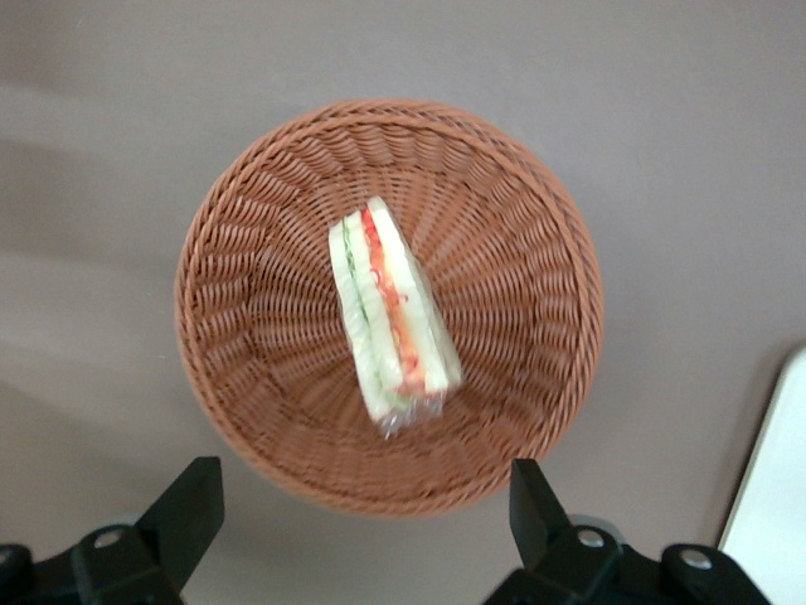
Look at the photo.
Prompt: Distance from the end of the fingers to the cream-beige tray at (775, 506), please. In m, please.
Response: 0.416

Prompt: wrist camera: gripper needs up or down to point at the sandwich?
Response: up

Prompt: Give the straight-line distance between the round reddish-brown wicker basket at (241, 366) and the tool tip. In m, please.
Response: 0.240

Prompt: How much further along its pointing direction must the tool tip go to reach the level of the sandwich? In m, please.
Response: 0.128

